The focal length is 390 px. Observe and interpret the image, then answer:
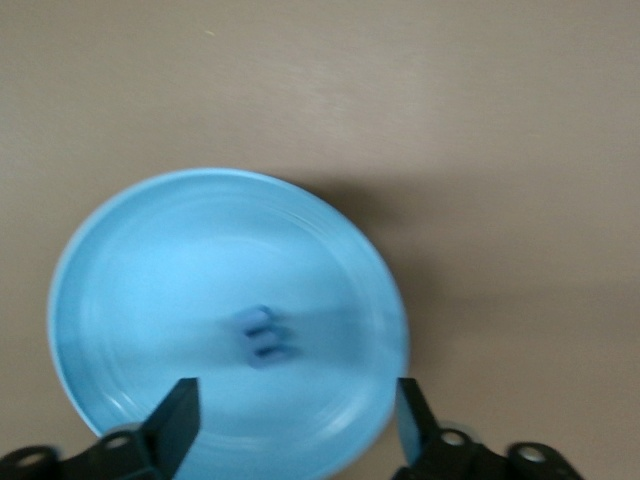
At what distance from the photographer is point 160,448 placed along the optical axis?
0.116 meters

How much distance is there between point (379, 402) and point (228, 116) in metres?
0.180

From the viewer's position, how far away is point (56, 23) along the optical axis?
20.1cm

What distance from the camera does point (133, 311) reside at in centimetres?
22.8

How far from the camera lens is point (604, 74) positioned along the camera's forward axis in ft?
0.648

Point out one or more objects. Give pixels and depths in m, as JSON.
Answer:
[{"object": "blue plate", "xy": [149, 260], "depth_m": 0.222}]

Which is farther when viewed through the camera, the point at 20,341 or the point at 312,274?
the point at 20,341

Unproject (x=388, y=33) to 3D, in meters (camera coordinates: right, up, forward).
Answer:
(0.033, 0.108, 0.197)

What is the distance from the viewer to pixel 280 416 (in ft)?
0.789

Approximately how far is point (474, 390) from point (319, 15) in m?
0.233

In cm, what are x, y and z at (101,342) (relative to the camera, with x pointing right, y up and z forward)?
(-13.1, -5.8, 22.7)

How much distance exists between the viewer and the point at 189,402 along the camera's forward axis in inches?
5.57

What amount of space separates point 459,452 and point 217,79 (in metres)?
0.198

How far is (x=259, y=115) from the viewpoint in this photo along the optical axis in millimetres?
207

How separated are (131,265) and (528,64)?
241 mm

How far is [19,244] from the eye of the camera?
0.751 feet

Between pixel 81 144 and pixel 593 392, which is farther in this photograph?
pixel 593 392

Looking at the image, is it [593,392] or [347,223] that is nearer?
[347,223]
